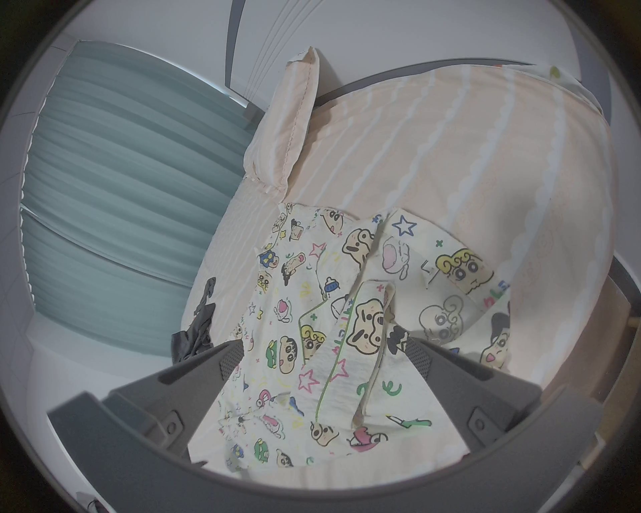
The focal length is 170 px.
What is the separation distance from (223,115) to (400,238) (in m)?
1.677

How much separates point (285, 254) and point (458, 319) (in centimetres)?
27.7

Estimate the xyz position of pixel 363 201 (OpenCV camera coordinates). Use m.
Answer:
(0.063, -0.081, 0.241)

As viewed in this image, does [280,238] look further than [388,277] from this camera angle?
Yes

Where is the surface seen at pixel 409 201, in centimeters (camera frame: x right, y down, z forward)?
(10.7, -6.6, 18.9)

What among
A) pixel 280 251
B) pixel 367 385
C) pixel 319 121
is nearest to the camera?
pixel 367 385

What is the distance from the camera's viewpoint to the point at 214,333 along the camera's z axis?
0.514 m

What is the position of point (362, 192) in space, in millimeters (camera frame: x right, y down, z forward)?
(64, -97, 249)

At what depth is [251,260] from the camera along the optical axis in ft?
1.453

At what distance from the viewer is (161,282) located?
1360 millimetres

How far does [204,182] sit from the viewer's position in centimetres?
121.7

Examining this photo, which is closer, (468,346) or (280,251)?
(468,346)

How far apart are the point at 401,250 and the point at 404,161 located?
0.449 feet

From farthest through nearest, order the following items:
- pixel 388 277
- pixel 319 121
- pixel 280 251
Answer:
pixel 319 121, pixel 280 251, pixel 388 277

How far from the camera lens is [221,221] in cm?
110.1

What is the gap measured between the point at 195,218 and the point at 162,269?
63.4cm

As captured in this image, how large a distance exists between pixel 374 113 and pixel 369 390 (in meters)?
0.452

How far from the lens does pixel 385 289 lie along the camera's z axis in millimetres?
165

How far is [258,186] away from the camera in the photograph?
636 mm

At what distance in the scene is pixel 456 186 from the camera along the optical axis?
5.90 inches

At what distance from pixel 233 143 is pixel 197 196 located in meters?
0.542

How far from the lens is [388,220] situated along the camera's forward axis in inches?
7.29

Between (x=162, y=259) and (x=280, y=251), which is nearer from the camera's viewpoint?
(x=280, y=251)
